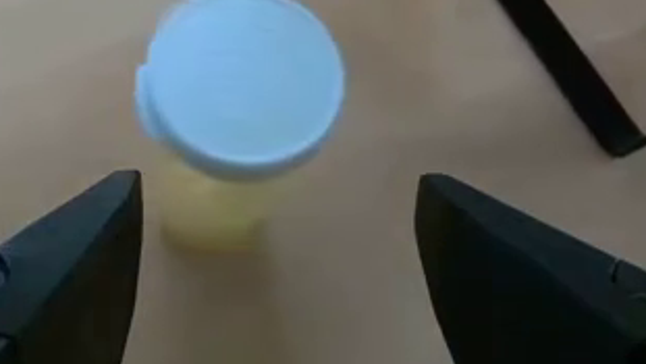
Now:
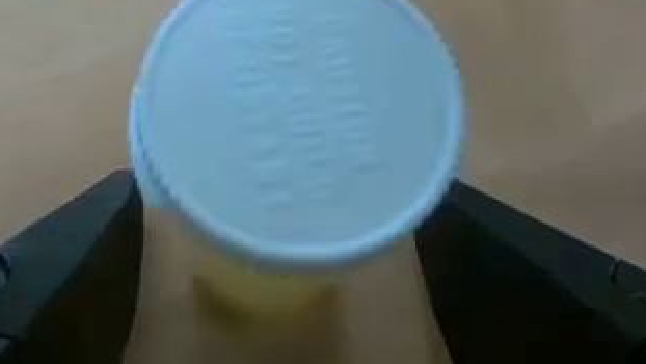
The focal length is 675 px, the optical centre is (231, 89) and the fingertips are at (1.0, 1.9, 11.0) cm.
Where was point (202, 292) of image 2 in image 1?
[164, 235]
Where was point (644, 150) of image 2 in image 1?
[487, 119]
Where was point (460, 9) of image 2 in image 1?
[353, 16]
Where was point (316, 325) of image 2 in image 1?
[251, 253]
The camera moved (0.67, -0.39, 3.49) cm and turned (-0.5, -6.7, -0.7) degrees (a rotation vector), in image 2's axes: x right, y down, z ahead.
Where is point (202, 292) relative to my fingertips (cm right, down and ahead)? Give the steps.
Match in image 1: (164, 235)
Lens distortion: small
Corrected for the turn = (164, 235) rotated by (0.5, 6.7, 0.7) degrees = (241, 228)
Shift in y = 228 - 292 = -64 px
Pixels from centre = 228 - 89 = 139 px
Depth = (focal length * move down - pixels from centre * move ahead) / shift = (675 * (-0.39) - 139 * 3.49) / (-64) = (-263.25 - 485.11) / (-64) = -748.36 / (-64) = 11.7 cm
Right of the camera = (x - centre x) * depth / focal length = (202 - 231) * 11.7 / 675 = -0.5 cm
Down from the camera = (y - centre y) * depth / focal length = (292 - 89) * 11.7 / 675 = 3.5 cm
Offset = (right, down, depth) - fingertips = (-0.5, 3.5, 11.7) - (1.0, 1.9, 11.0) = (-1.5, 1.6, 0.7) cm
Is that point where the fingertips would close? maybe
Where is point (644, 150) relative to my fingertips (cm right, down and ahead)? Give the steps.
Match in image 1: (487, 119)
Lens distortion: small
Corrected for the turn = (487, 119) rotated by (0.5, 6.7, 0.7) degrees = (581, 118)
Shift in x = 581 - 644 = -63 px
Pixels from centre = 581 - 231 = 350 px
Depth = (focal length * move right - pixels from centre * move ahead) / shift = (675 * 0.67 - 350 * 3.49) / (-63) = (452.25 - 1221.5) / (-63) = -769.25 / (-63) = 12.2 cm
Right of the camera = (x - centre x) * depth / focal length = (644 - 231) * 12.2 / 675 = 7.5 cm
Down from the camera = (y - centre y) * depth / focal length = (150 - 89) * 12.2 / 675 = 1.1 cm
Offset = (right, down, depth) - fingertips = (7.5, 1.1, 12.2) - (1.0, 1.9, 11.0) = (6.5, -0.8, 1.2) cm
Is that point where the fingertips would close? no
